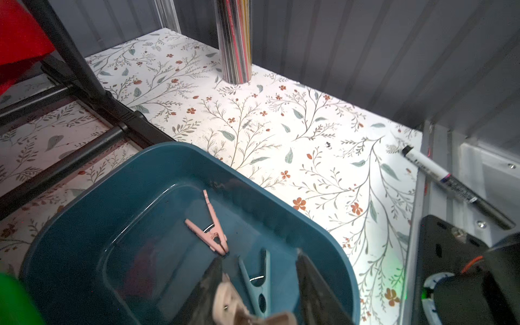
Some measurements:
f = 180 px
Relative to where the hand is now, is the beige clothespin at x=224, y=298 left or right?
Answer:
Left
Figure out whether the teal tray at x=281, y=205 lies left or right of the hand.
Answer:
Right
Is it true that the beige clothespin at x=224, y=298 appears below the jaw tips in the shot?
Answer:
Yes
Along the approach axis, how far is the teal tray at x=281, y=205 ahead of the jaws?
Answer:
0.076 m
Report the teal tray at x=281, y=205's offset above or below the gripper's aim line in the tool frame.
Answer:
Down by 0.025 m
